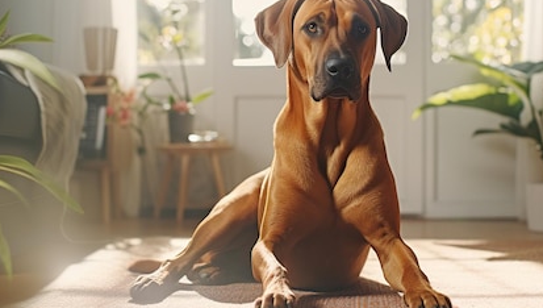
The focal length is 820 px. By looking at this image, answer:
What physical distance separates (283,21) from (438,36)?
254cm

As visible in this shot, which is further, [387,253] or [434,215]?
[434,215]

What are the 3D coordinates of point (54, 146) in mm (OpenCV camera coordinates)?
(-758, -26, 2894)

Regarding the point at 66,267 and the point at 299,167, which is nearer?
the point at 299,167

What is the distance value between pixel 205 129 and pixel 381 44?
242 centimetres

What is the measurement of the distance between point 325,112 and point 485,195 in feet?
8.45

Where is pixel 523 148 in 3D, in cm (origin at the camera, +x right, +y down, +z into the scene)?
(127, -3, 407)

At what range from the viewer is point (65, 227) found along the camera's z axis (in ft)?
12.1

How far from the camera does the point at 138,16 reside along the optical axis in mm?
4332

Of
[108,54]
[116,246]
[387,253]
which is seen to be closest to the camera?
[387,253]

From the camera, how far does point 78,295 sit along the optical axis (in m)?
1.90

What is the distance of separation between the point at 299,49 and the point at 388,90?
2.42 metres

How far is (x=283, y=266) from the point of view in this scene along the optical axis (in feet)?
5.71

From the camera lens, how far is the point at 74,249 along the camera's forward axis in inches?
112

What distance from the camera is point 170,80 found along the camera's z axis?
4204 mm

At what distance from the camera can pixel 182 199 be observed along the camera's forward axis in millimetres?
3867

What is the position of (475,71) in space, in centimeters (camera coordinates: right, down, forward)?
(104, -42, 413)

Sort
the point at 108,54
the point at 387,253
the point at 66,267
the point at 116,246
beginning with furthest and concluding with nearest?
the point at 108,54
the point at 116,246
the point at 66,267
the point at 387,253

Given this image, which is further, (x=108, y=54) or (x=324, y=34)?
(x=108, y=54)

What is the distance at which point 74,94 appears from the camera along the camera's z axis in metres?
3.06

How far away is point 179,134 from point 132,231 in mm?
629

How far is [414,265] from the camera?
167cm

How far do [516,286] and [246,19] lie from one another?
8.46 feet
